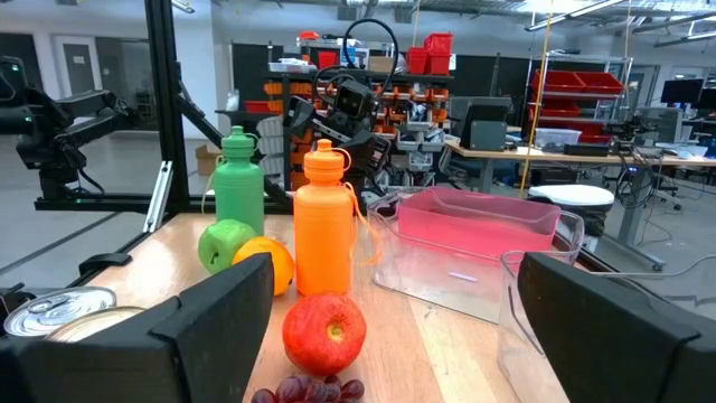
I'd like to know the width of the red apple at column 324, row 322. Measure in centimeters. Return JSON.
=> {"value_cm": 7.0}
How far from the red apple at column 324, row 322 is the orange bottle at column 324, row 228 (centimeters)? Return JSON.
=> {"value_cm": 12.2}
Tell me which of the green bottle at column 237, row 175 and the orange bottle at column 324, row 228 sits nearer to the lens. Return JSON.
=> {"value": "orange bottle"}
